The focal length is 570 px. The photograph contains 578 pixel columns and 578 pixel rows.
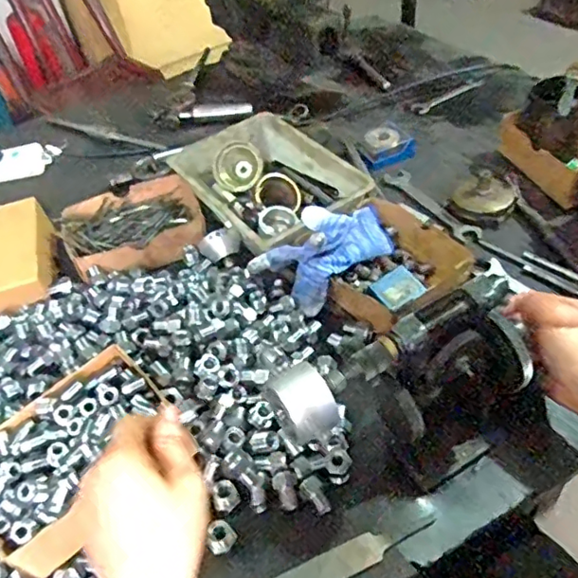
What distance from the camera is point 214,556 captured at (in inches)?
18.09

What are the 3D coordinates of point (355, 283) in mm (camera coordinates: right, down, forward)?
(78, -6, 658)

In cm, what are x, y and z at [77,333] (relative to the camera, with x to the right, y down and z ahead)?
(-23.1, 4.8, 61.7)

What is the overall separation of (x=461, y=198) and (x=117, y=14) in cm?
171.9

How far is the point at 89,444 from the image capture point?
437mm

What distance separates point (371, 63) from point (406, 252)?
1.712 ft

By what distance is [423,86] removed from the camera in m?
1.015

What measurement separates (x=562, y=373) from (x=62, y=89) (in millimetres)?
1892

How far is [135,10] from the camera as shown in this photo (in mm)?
2019

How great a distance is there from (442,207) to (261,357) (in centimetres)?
33.3

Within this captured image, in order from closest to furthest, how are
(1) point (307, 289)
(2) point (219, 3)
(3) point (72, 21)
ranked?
1. (1) point (307, 289)
2. (2) point (219, 3)
3. (3) point (72, 21)

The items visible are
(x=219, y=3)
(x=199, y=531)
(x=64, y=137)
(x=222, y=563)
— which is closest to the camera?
(x=199, y=531)

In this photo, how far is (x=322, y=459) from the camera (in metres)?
0.489

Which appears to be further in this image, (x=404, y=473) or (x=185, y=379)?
(x=185, y=379)

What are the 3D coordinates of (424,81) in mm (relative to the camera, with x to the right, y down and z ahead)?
(243, -374, 1020)

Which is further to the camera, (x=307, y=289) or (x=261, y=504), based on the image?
(x=307, y=289)

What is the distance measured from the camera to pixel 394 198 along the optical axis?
0.779 metres

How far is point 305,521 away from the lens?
47.2cm

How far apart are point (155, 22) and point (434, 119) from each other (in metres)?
1.525

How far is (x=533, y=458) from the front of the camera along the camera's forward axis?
489 millimetres

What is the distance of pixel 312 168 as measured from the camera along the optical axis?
0.775 meters

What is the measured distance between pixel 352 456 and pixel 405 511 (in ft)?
0.199
